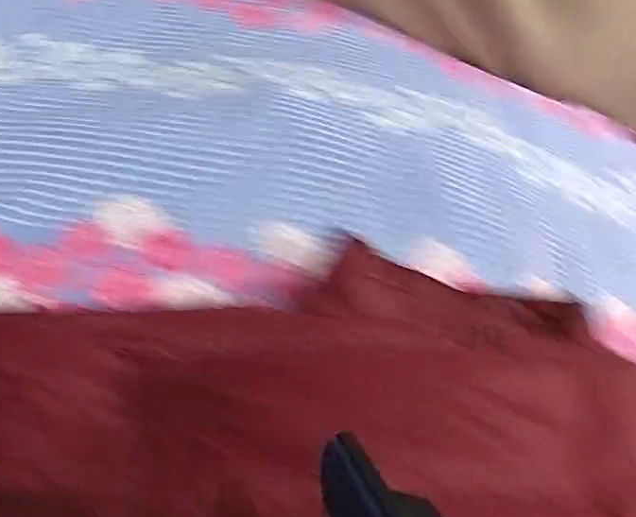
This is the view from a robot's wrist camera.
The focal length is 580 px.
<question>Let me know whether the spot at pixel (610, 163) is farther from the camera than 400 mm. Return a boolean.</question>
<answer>true</answer>
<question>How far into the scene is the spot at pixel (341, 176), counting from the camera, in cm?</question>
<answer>~37.6 cm</answer>
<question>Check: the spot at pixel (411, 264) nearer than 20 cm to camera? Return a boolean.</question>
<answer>false</answer>
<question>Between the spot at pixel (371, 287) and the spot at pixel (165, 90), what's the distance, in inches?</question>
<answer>~7.0 in</answer>
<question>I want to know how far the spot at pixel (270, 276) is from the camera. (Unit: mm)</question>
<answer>~302 mm</answer>
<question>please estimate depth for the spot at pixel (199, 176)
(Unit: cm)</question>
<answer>~32.2 cm</answer>
